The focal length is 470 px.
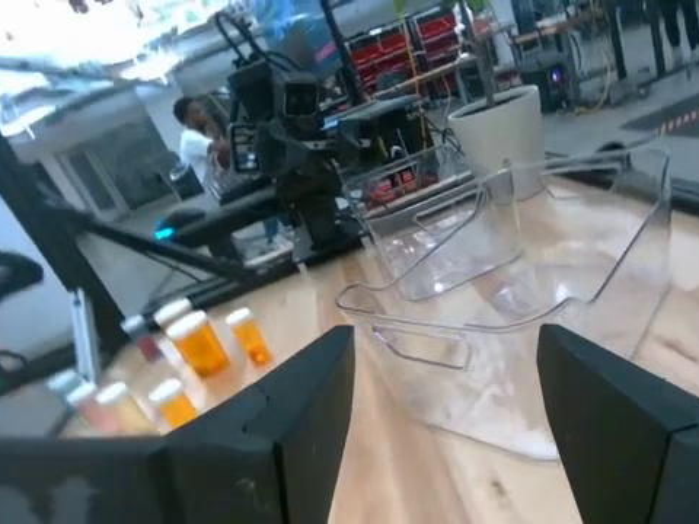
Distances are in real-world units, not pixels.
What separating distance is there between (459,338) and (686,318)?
0.685 feet

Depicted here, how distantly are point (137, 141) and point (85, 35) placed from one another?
82.2 cm

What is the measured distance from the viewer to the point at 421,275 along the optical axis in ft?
1.729

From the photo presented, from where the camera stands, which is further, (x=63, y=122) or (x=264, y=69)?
(x=63, y=122)

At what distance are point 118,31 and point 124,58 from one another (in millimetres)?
184

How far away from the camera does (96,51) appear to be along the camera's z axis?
3583 millimetres

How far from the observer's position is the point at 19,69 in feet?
11.259

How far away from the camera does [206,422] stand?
69mm

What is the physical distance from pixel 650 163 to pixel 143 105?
4.170 meters

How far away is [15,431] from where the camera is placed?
587 mm

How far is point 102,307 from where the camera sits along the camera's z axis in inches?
27.76

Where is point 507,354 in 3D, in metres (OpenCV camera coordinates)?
(0.082, 0.048, 0.241)

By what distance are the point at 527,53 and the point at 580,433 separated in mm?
5385

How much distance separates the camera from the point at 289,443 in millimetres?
70

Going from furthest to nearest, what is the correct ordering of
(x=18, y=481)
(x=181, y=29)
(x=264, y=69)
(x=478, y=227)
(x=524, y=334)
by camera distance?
(x=181, y=29) > (x=264, y=69) > (x=478, y=227) > (x=524, y=334) > (x=18, y=481)

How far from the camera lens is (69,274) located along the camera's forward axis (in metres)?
0.687

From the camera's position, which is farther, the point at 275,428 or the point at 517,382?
the point at 517,382

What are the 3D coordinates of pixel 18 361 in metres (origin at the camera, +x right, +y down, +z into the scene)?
(-0.484, 0.147, 0.739)

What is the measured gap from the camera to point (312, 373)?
0.278 feet

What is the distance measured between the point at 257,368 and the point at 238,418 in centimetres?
46.5

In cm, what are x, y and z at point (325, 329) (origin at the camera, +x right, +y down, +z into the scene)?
(-2.6, 7.7, 54.3)

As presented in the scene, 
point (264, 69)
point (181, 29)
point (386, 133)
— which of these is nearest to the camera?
point (264, 69)

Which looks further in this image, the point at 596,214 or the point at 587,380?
the point at 596,214
